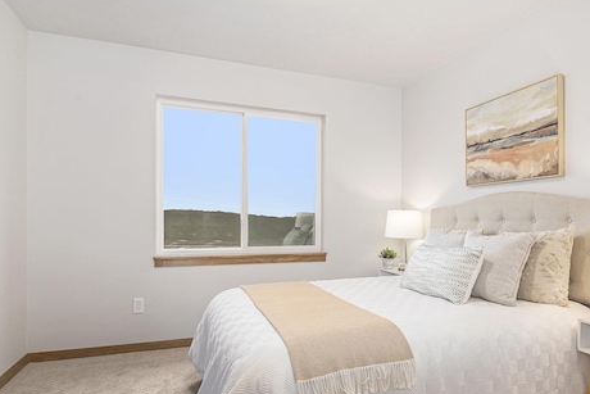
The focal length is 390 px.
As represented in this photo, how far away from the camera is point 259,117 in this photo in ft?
12.8

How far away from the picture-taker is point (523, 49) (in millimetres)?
2714

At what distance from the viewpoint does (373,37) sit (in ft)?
10.1

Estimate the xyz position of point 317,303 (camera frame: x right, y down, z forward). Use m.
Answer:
(0.13, 0.58, 2.08)

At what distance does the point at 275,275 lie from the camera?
3711 millimetres

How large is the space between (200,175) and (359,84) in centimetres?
187

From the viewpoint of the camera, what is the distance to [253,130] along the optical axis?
3870 millimetres

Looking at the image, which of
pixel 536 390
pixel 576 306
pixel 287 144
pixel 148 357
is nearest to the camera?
pixel 536 390

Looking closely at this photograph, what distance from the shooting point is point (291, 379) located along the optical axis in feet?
4.52

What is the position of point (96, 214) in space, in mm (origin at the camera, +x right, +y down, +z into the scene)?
(-1597, 156, 3299)

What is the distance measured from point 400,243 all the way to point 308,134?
1523mm

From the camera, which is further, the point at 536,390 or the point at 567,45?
the point at 567,45

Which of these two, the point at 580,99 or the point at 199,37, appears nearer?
the point at 580,99

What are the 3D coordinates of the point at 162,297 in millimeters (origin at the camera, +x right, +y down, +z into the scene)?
(-1130, 868, 3401)

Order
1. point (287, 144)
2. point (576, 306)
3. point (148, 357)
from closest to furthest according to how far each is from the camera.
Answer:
1. point (576, 306)
2. point (148, 357)
3. point (287, 144)

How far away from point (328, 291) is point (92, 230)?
2051 mm

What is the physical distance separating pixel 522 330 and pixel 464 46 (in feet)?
7.77

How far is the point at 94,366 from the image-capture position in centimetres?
299

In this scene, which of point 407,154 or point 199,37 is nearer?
point 199,37

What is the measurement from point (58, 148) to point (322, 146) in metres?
2.28

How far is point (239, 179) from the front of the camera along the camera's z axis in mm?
3820

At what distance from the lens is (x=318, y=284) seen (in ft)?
8.96

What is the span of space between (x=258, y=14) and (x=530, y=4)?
1832 millimetres
